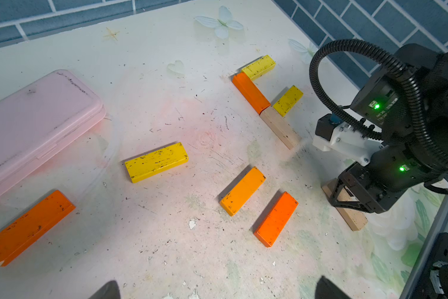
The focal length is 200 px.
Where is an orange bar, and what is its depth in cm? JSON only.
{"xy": [242, 82], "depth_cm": 39.3}
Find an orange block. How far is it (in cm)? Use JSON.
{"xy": [19, 235], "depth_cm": 22.9}
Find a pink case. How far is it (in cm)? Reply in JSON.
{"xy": [1, 144], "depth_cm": 24.2}
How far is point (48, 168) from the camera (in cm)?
27.2
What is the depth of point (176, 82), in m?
0.374
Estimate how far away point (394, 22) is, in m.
0.450
